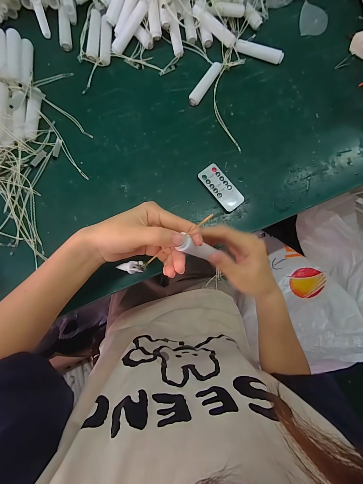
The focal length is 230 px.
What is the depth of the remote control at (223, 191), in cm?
38.7
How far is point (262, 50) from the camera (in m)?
0.422
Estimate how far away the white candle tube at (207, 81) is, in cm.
41.4
